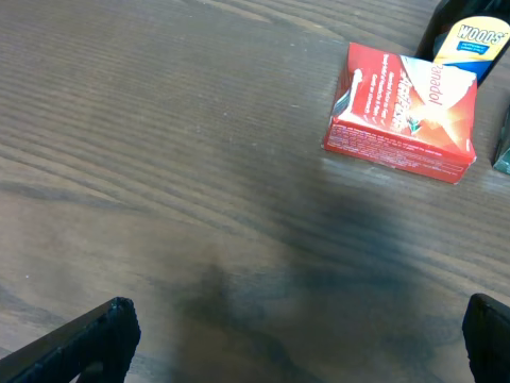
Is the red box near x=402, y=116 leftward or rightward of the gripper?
Right.
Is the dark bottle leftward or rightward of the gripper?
Right.
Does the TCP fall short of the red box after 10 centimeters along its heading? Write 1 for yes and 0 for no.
1
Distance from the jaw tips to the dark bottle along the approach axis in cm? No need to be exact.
~15 centimeters.
